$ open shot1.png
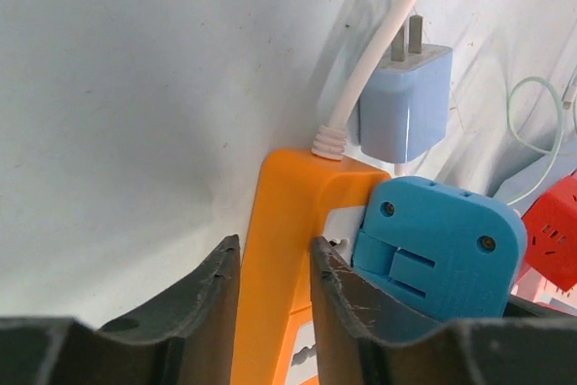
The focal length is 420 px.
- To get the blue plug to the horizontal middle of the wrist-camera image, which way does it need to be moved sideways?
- Left.
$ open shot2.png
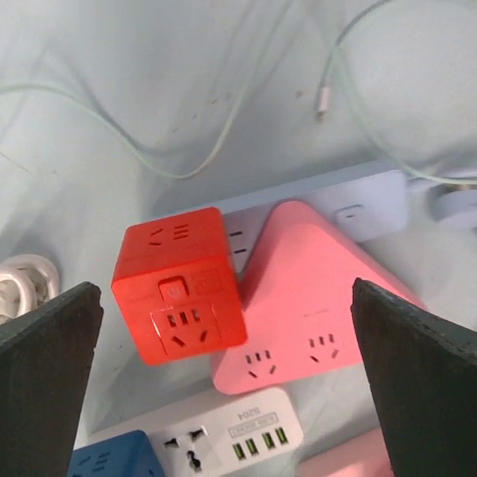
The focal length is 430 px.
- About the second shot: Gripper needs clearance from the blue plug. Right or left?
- Right.
